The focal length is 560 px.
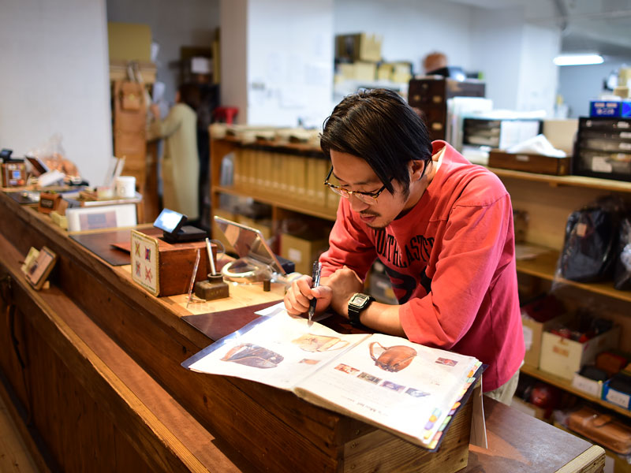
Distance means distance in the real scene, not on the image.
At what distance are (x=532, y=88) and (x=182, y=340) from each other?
8010mm

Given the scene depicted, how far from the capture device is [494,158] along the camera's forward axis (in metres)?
2.97

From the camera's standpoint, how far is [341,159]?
1109 mm

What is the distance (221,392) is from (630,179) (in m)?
2.14

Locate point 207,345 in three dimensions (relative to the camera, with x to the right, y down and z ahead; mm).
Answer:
(-238, 239, 1222)

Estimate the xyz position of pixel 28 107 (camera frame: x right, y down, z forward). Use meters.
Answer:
(-2.55, -1.14, 4.95)

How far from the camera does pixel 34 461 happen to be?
2432 millimetres

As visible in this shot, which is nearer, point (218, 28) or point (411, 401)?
point (411, 401)

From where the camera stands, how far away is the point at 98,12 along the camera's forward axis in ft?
16.6

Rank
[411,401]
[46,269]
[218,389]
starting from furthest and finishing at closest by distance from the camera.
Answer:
1. [46,269]
2. [218,389]
3. [411,401]

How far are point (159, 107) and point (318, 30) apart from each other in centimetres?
207

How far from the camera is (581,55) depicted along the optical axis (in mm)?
8750

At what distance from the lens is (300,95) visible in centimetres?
595

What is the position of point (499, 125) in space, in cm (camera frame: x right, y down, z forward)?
(105, -63, 317)

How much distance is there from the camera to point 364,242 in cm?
150

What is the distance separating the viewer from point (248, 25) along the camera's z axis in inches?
213

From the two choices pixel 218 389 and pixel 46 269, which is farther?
pixel 46 269

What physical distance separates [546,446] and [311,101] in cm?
529

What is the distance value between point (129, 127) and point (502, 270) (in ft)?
17.9

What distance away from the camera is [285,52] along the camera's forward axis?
18.8ft

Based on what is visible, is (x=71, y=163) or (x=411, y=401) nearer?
(x=411, y=401)

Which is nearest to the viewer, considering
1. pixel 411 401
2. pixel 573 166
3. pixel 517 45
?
pixel 411 401

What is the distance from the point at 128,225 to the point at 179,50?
17.7ft
